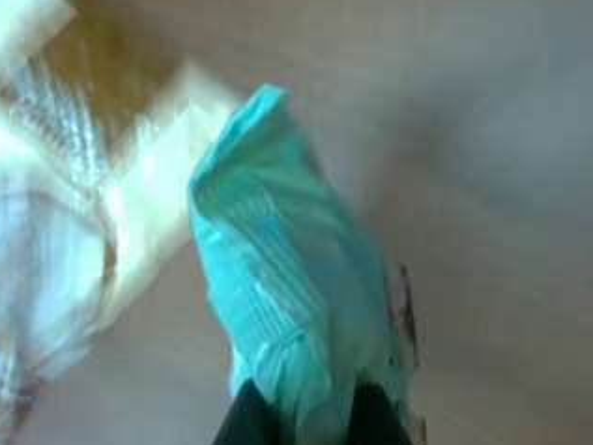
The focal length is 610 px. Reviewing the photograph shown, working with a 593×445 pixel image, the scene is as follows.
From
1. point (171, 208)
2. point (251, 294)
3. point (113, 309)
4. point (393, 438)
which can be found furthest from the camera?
point (113, 309)

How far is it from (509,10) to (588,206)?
0.304 feet

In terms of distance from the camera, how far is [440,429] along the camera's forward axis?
0.935 ft

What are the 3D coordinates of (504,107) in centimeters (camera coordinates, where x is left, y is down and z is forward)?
(-9.2, -5.1, 26.1)

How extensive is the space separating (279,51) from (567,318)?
0.179 metres

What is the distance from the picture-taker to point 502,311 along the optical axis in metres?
0.272

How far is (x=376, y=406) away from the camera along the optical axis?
0.081 m

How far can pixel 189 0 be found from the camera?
0.287m

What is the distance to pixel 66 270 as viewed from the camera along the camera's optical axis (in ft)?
0.970

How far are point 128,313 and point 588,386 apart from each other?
0.222m

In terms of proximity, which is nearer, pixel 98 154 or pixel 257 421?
pixel 257 421

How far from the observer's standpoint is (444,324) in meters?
0.279

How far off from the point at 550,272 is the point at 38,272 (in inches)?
9.30

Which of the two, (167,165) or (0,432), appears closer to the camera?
(167,165)

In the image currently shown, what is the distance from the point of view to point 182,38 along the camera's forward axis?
0.951ft

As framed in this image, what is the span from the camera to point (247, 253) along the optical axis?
0.095 metres

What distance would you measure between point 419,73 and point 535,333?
12.8 cm

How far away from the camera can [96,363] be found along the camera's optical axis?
1.056 ft

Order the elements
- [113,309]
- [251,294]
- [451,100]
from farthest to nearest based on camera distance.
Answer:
[113,309] > [451,100] > [251,294]

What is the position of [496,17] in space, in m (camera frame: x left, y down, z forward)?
(-0.088, -0.090, 0.257)

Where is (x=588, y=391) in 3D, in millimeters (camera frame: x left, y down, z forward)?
(-131, 76, 267)

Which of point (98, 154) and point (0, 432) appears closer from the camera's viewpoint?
point (98, 154)

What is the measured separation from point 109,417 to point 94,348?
0.037 metres
